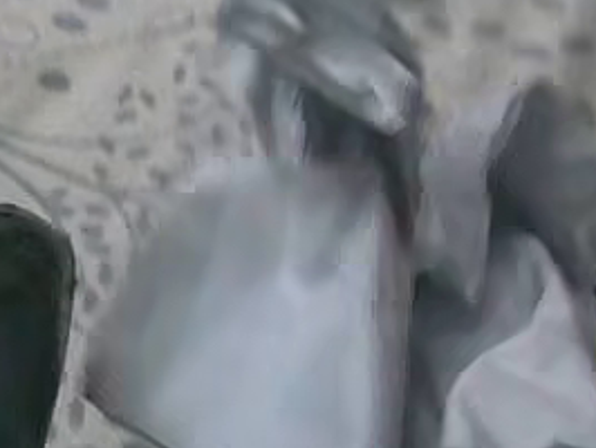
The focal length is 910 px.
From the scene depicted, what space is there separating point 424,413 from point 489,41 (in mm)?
128

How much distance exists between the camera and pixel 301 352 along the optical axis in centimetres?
8.9

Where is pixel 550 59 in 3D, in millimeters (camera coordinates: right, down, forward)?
(54, -36, 200)

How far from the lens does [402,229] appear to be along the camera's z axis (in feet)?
0.310

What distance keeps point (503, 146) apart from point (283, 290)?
0.031 m

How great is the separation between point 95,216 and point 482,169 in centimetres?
8.9

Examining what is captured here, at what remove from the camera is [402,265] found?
0.304 ft

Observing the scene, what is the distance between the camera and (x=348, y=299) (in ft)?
0.294

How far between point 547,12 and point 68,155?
0.112m

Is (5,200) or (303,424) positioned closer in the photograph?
(303,424)

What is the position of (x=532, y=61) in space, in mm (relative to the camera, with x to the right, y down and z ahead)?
(50, -35, 199)

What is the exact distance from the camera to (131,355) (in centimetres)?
9.5

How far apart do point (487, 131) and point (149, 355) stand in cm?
4.5

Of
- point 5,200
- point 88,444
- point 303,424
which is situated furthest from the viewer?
point 5,200

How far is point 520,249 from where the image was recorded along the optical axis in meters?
0.101

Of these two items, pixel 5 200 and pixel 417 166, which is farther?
pixel 5 200

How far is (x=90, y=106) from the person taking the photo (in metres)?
0.185

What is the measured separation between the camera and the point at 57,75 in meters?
0.190

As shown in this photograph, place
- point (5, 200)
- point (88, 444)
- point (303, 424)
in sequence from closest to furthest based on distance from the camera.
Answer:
1. point (303, 424)
2. point (88, 444)
3. point (5, 200)

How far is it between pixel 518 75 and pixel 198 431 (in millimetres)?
130

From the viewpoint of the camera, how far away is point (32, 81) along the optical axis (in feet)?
0.617

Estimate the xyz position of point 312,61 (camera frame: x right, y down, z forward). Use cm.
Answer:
(0.1, -1.7, 9.9)

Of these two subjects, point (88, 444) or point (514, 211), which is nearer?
point (514, 211)
